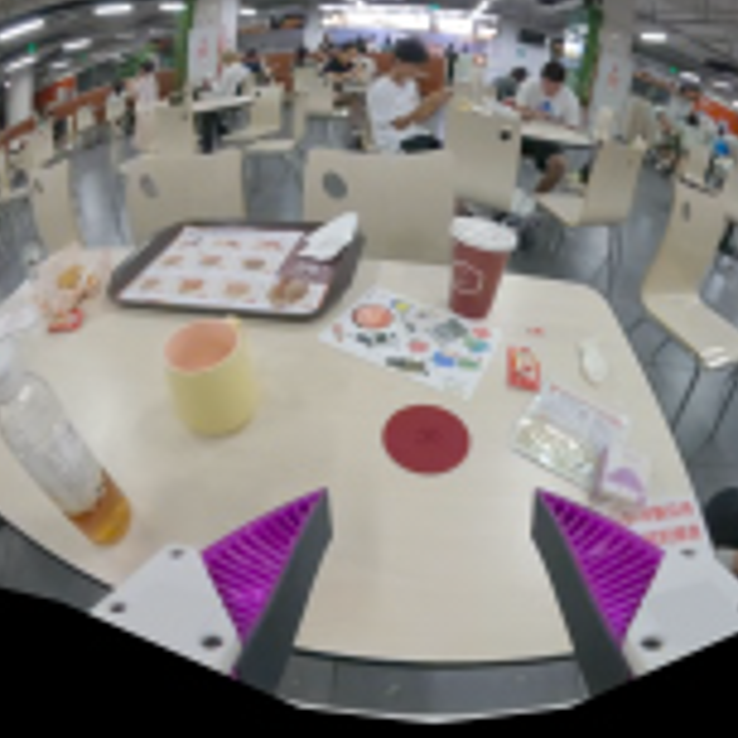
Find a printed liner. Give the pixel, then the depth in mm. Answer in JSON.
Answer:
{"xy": [233, 272], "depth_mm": 662}

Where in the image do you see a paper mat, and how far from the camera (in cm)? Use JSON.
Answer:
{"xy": [402, 335], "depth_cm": 56.8}

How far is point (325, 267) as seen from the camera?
0.682 meters

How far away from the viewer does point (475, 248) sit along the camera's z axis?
1.719 ft

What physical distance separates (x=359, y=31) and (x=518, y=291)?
24.706 feet

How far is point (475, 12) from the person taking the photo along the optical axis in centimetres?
521.3

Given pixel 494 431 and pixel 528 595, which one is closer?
pixel 528 595

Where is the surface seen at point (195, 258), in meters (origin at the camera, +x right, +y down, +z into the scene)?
(-0.323, -0.194, 0.706)

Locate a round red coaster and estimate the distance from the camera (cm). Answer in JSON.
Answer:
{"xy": [426, 436], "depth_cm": 44.1}

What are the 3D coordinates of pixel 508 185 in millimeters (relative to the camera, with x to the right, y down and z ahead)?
(608, -821, 1687)

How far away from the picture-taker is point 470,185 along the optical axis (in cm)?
176.6

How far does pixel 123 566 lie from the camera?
0.307 metres

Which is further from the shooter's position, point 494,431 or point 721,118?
point 721,118

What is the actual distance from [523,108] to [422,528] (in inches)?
114.33

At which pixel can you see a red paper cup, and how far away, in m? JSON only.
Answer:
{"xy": [479, 267], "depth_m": 0.540}

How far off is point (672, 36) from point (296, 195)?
7.042 meters

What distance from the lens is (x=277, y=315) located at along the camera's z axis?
577 mm

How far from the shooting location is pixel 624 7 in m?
3.661

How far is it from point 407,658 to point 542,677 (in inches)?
35.71

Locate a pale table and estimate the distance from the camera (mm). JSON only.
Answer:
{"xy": [378, 528], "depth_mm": 360}

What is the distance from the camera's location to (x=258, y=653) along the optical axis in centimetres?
7.0

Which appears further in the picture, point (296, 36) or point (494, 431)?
point (296, 36)
